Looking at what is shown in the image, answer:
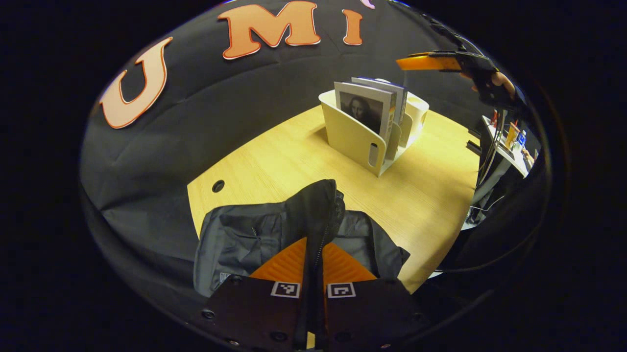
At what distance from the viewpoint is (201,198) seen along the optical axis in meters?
0.486

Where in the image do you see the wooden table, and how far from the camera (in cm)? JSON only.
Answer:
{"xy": [417, 196], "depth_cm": 35.3}

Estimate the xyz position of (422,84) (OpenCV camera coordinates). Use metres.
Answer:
(0.728, -0.712, 0.648)

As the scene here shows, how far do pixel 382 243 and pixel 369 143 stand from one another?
0.852ft

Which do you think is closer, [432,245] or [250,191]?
[432,245]

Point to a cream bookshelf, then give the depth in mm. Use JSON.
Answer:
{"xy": [353, 139], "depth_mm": 397}

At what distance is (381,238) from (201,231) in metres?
0.407

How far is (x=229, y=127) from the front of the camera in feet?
1.702

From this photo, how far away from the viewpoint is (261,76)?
1.390ft

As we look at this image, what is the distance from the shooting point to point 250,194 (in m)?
0.454

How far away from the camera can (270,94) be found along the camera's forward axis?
513mm

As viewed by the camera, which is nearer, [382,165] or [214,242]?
[214,242]

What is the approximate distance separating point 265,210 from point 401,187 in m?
0.357

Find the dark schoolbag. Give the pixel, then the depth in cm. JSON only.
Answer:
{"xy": [245, 234], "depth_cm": 29.7}

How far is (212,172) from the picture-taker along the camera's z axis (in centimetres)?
56.3

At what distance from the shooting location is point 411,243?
0.916ft

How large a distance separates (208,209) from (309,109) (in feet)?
2.212

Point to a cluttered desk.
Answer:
(512, 146)

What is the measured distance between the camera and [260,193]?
1.473 feet

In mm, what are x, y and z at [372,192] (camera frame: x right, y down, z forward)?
(160, 40, 389)
